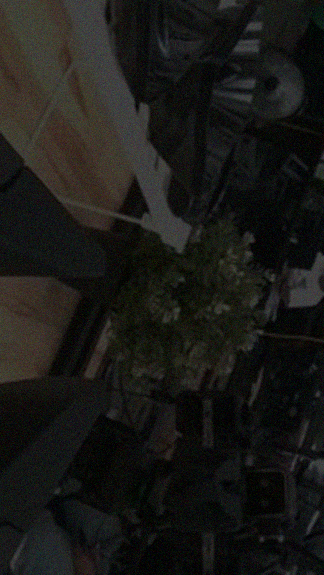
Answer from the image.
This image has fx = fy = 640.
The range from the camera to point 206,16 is 297 mm.
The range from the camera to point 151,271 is 629 mm.
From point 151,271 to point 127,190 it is 242 mm.
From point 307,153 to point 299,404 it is 1759 mm.
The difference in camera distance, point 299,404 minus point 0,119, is 3743 mm.
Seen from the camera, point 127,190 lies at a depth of 840 mm.
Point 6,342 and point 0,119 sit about 242 mm from each other.
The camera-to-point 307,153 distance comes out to 4523 mm.
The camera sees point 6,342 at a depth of 652 mm.
